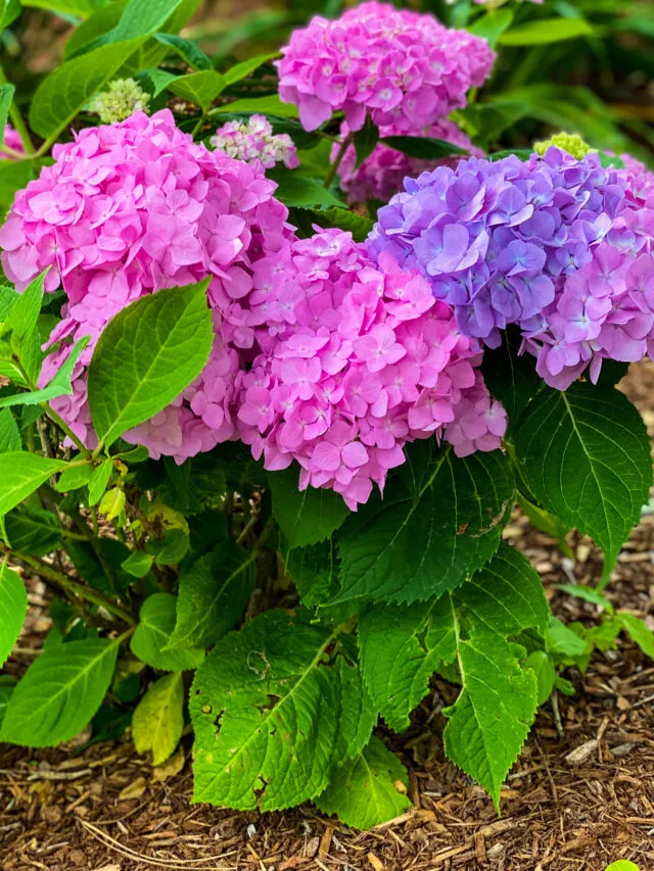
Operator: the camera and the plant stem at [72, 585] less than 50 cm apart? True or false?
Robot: False
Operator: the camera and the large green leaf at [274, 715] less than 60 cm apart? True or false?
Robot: False
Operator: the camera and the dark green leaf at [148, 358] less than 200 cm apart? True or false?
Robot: True
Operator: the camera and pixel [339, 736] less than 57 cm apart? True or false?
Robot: False
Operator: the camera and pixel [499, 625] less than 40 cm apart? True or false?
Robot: False
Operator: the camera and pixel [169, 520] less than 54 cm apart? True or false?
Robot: False
